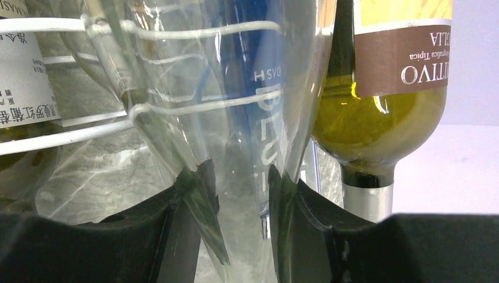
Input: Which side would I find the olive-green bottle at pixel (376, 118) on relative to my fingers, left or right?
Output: Right
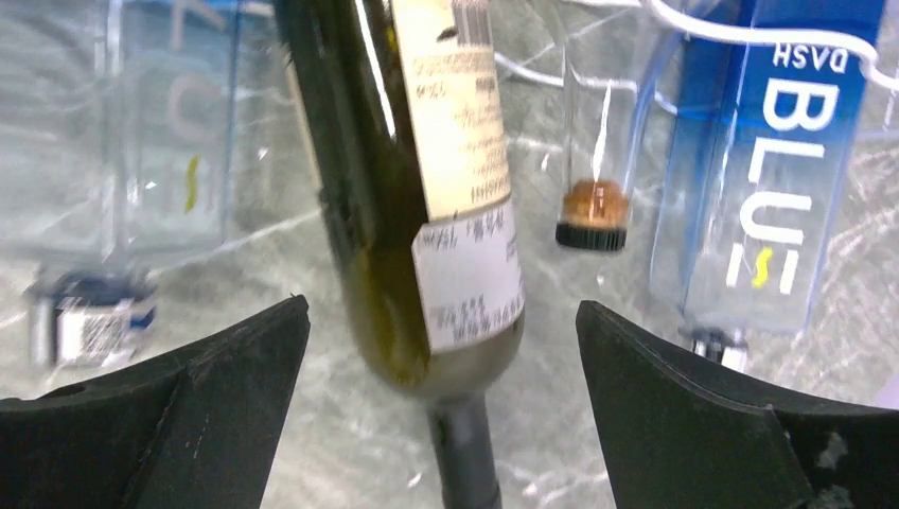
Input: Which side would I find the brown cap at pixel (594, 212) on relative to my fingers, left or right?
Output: Right
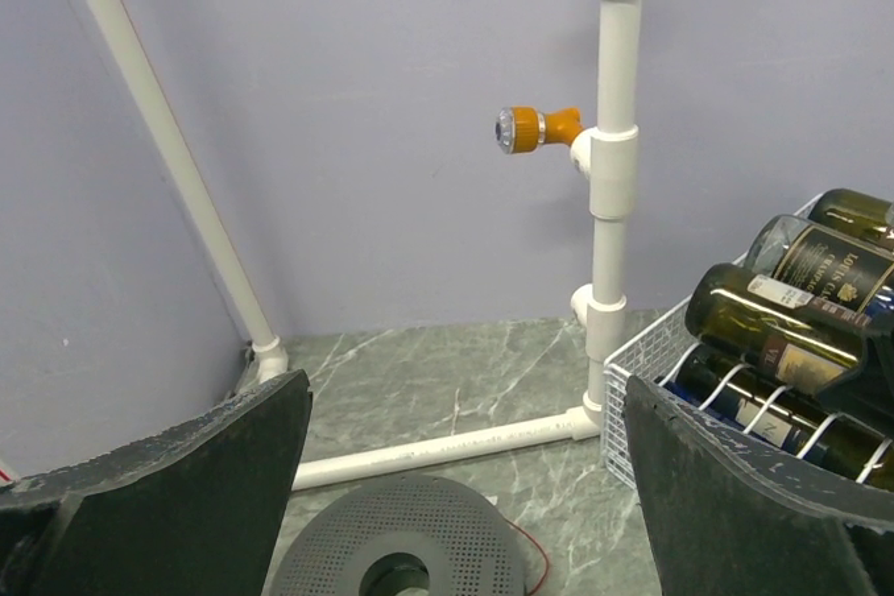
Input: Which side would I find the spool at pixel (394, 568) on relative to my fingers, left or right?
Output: Left
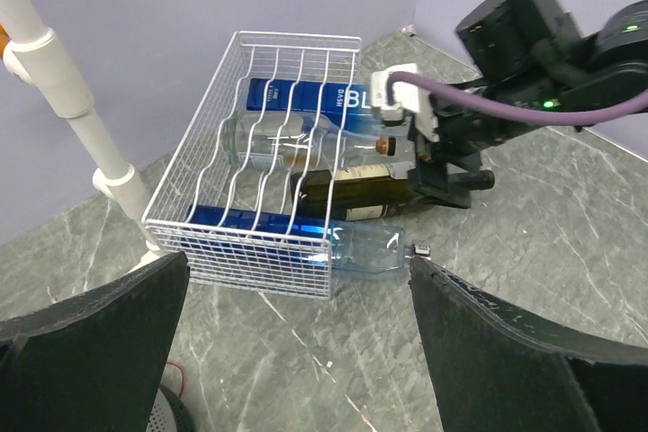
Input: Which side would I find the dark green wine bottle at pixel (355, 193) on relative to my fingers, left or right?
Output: Right
